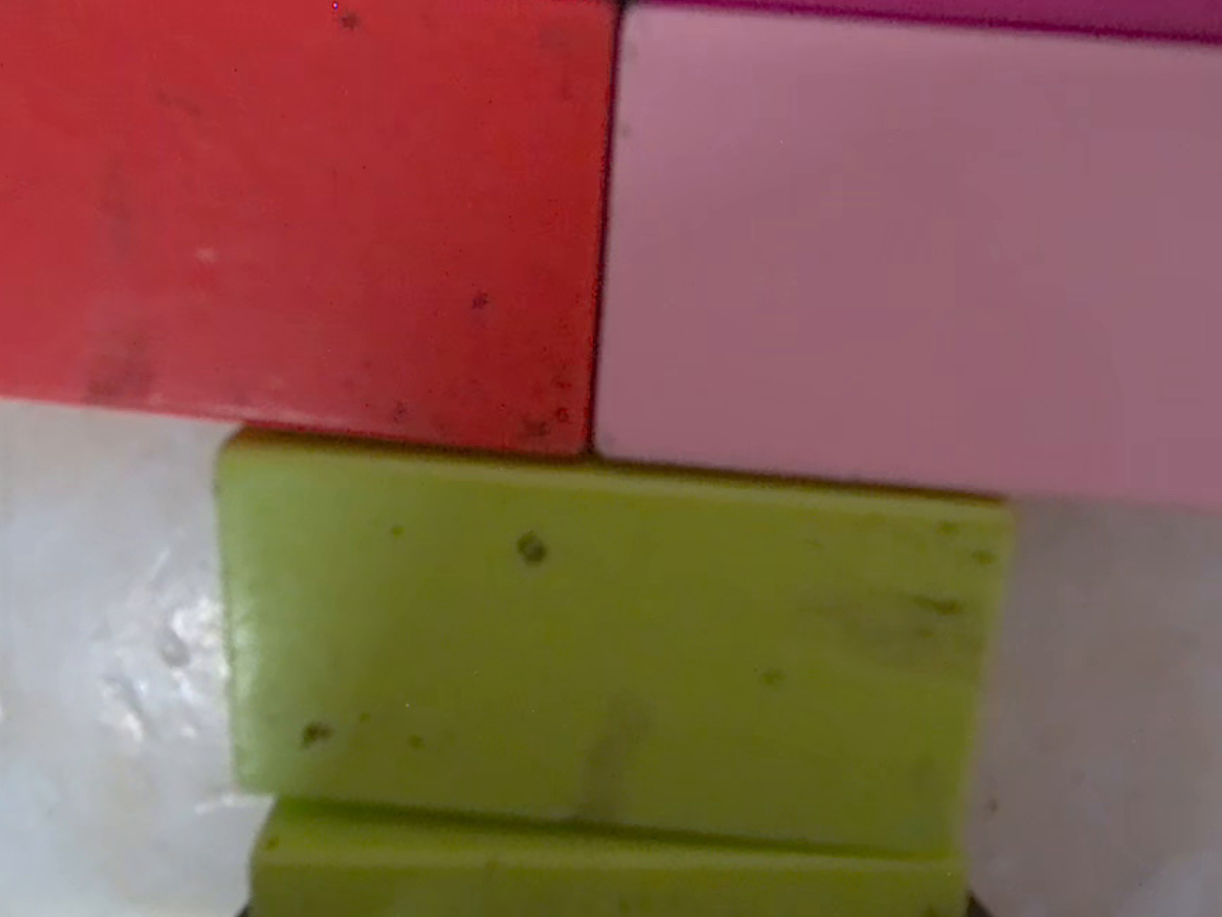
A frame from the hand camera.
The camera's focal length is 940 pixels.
Taking its longest dimension, the lime-green wooden block seen at (512, 638) measures about fifty-eight millimetres.
The lime-green wooden block seen at (512, 638) is approximately twenty-eight millimetres in width.
Measured from the camera, the lime-green wooden block seen at (512, 638) is seventy-three millimetres away.
